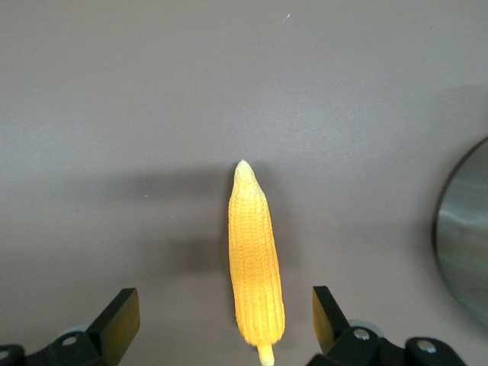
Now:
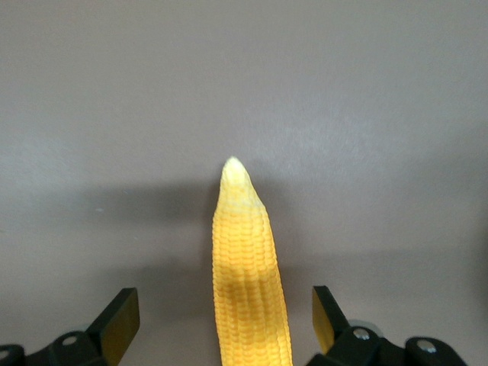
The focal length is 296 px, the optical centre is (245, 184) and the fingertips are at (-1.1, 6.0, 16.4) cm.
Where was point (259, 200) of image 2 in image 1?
[261, 189]
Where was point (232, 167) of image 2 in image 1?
[242, 167]
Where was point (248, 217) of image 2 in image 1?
[253, 201]
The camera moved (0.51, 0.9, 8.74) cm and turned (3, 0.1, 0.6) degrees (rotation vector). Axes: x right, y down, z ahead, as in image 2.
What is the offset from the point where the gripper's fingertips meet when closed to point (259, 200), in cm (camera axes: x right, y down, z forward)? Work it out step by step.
Same point in image 1: (261, 189)
Lens distortion: small
With the camera's turn undone = (261, 189) rotated by (-3, -0.1, -0.6) degrees = (261, 204)
Disparity in y = 204 - 200 = 4 px, too small to triangulate
Depth by eye ≈ 19.5 cm
Right of the camera = (x - centre x) * depth / focal length = (259 - 245) * 19.5 / 296 = 0.9 cm
Down from the camera = (y - centre y) * depth / focal length = (200 - 184) * 19.5 / 296 = 1.1 cm
From the fingertips = (right, down, depth) - fingertips = (0.9, 1.1, 19.5) - (-1.1, 6.0, 16.4) = (2.0, -4.9, 3.1) cm
Between the fingers? no
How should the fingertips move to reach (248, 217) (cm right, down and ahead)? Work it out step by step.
Same point in image 1: (253, 201)
Lens distortion: small
With the camera's turn undone = (253, 201) rotated by (-3, -0.1, -0.6) degrees = (253, 217)
Disparity in x = 253 - 248 = 5 px, too small to triangulate
Depth by eye ≈ 17.9 cm
Right of the camera = (x - centre x) * depth / focal length = (248 - 245) * 17.9 / 296 = 0.2 cm
Down from the camera = (y - centre y) * depth / focal length = (217 - 184) * 17.9 / 296 = 2.0 cm
From the fingertips = (right, down, depth) - fingertips = (0.2, 2.0, 17.9) - (-1.1, 6.0, 16.4) = (1.3, -4.0, 1.5) cm
Between the fingers? no
